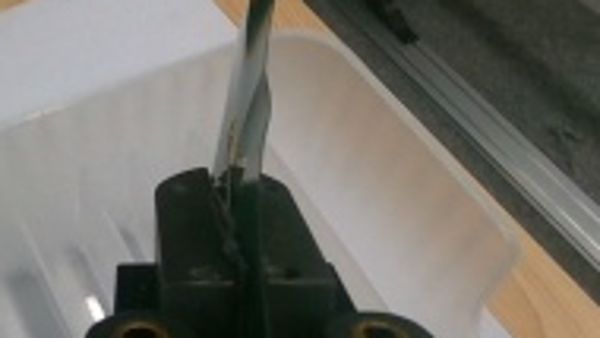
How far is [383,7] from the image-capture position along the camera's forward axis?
1.371 metres

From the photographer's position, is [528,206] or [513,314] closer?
[513,314]

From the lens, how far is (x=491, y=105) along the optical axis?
131.7 cm

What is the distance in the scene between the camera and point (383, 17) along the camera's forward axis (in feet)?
4.534

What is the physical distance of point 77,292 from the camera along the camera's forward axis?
29.3 cm

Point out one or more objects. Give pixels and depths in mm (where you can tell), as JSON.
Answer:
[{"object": "empty ribbed bin", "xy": [11, 282], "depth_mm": 288}, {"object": "packet", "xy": [254, 74]}]

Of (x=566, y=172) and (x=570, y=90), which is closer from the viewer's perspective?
(x=566, y=172)

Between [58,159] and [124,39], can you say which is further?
[124,39]

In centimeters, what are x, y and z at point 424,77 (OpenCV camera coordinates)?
(21.9, -16.8, 133.7)

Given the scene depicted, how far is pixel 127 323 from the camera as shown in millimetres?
73

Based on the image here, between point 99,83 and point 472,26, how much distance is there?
45.91 inches

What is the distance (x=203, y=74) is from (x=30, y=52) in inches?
6.30

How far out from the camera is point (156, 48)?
39.8cm

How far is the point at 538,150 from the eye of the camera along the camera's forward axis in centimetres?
126.9

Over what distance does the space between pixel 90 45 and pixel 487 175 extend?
936 millimetres

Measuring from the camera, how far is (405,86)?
51.69 inches

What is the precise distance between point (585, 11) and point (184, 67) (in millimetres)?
1406

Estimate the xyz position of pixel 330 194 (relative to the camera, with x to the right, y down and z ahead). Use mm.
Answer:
(12, 11, 309)
